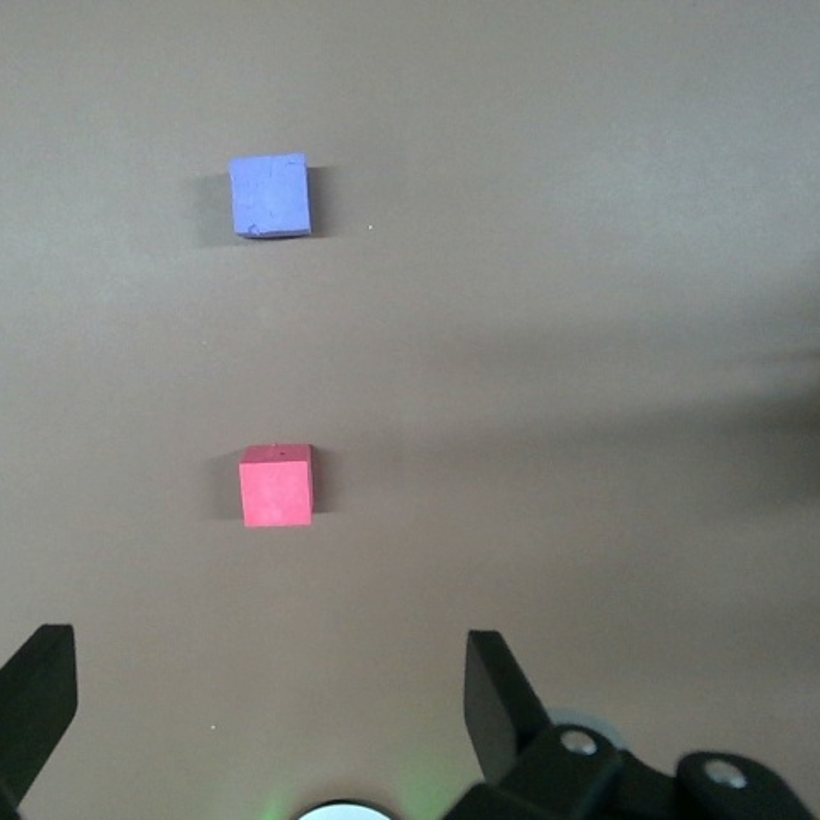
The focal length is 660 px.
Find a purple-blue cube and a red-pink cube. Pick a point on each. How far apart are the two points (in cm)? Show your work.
Purple-blue cube: pixel (270, 209), depth ≈ 53.6 cm
Red-pink cube: pixel (275, 470), depth ≈ 57.8 cm
Gap across the image ≈ 21.5 cm
Depth gap = 57.8 - 53.6 = 4.2 cm
Straight-line distance = √(gap across the image² + depth gap²) = √(21.5² + 4.2²) = 21.9 cm
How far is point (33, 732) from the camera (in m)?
0.129
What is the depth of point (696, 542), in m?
0.645
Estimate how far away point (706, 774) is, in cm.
9.6
